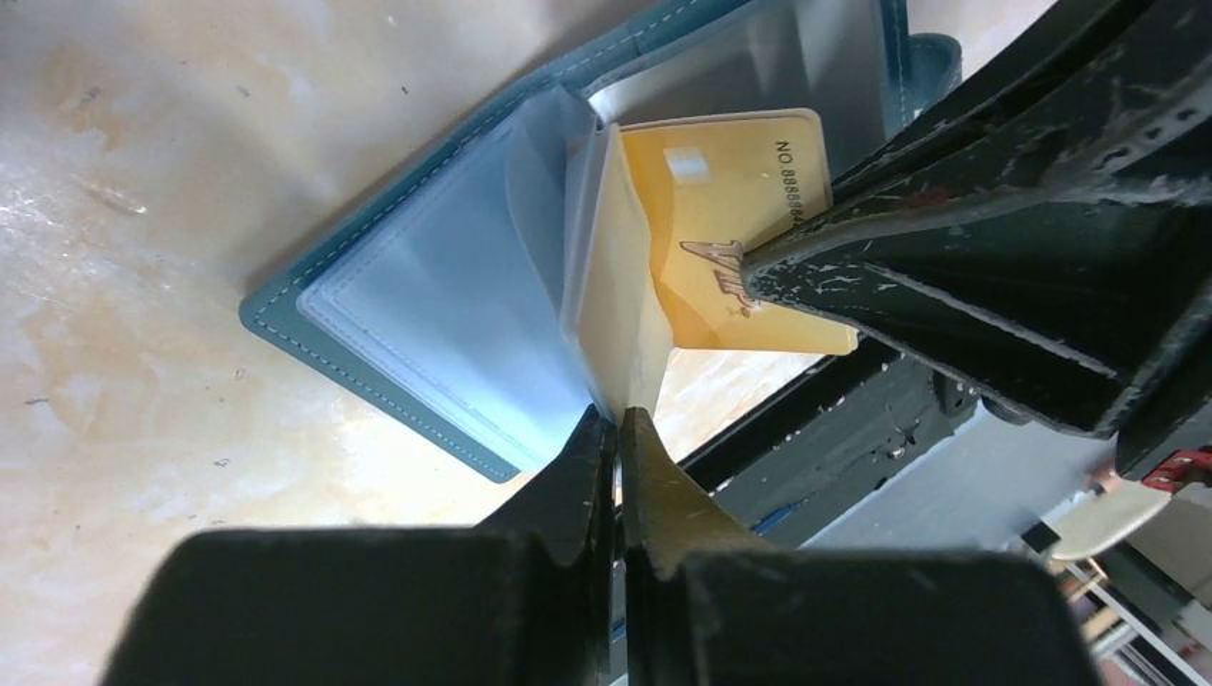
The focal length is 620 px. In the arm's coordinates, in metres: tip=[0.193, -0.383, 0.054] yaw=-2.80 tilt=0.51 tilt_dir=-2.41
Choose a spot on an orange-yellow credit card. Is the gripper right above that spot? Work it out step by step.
Orange-yellow credit card: pixel (729, 187)
Spot straight below the gripper: (563, 347)
Gap right in the image ~ 0.029 m
Gap up in the image ~ 0.052 m
Image right, in the arm's axes = (cos(yaw), sin(yaw)) = (cos(-2.80), sin(-2.80)) = (-0.942, -0.335)
Image up, in the arm's axes = (-sin(yaw), cos(yaw)) = (0.335, -0.942)
Move = gap right * image right + gap up * image up = 0.029 * (-0.942, -0.335) + 0.052 * (0.335, -0.942) = (-0.010, -0.059) m
Target = tip + move = (0.193, -0.383) + (-0.010, -0.059) = (0.183, -0.442) m
Distance to move = sqrt((-0.010)**2 + (-0.059)**2) = 0.060 m
Lined up (within 0.02 m)? 0.060 >= 0.02, so no
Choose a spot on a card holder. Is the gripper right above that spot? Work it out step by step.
Card holder: pixel (416, 316)
Spot straight below the gripper: (563, 347)
Gap right in the image ~ -0.037 m
Gap up in the image ~ 0.023 m
Image right, in the arm's axes = (cos(yaw), sin(yaw)) = (cos(-2.80), sin(-2.80)) = (-0.942, -0.335)
Image up, in the arm's axes = (-sin(yaw), cos(yaw)) = (0.335, -0.942)
Move = gap right * image right + gap up * image up = -0.037 * (-0.942, -0.335) + 0.023 * (0.335, -0.942) = (0.043, -0.009) m
Target = tip + move = (0.193, -0.383) + (0.043, -0.009) = (0.236, -0.392) m
Distance to move = sqrt(0.043**2 + (-0.009)**2) = 0.044 m
Lined up (within 0.02 m)? 0.044 >= 0.02, so no
